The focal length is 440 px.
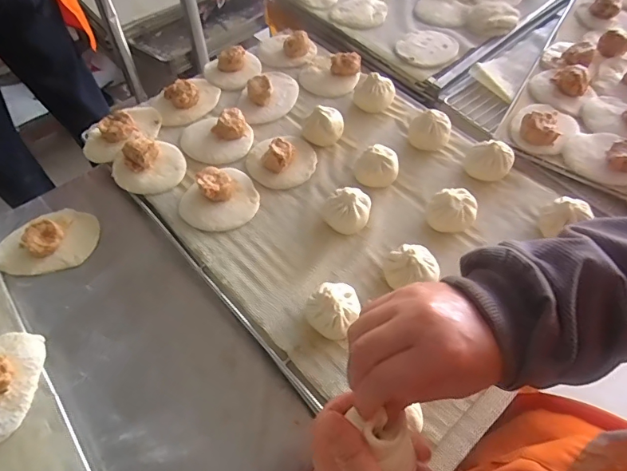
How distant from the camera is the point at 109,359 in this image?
1.573 ft

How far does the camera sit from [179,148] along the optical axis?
0.603 metres

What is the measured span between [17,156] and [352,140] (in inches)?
37.78

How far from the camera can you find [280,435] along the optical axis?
44.5cm

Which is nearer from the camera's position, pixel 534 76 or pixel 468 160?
pixel 468 160

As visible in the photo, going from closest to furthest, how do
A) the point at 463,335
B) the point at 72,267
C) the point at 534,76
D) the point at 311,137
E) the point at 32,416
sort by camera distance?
the point at 463,335 → the point at 32,416 → the point at 72,267 → the point at 311,137 → the point at 534,76

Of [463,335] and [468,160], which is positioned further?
[468,160]

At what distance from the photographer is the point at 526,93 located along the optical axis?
665mm

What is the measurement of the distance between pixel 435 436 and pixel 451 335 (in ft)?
0.628

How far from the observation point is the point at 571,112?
0.630 meters

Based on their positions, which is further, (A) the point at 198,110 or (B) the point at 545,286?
(A) the point at 198,110

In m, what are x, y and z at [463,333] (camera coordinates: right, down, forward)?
(0.088, 0.058, 0.262)

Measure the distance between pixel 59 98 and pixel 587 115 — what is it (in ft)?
3.785

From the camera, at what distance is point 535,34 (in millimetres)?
765

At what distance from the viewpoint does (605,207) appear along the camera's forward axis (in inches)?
22.36

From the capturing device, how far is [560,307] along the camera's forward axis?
0.266 m

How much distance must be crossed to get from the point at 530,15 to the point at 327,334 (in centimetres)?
70.7

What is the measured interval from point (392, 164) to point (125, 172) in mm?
339

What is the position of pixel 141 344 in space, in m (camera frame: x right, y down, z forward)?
(-0.189, 0.120, 0.488)

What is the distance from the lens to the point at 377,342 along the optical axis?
10.84 inches

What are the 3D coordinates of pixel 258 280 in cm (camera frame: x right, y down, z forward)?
(-6.1, 5.0, 49.2)

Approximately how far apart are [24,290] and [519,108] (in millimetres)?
699

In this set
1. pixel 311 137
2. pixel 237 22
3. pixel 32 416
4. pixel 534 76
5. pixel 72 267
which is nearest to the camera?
pixel 32 416
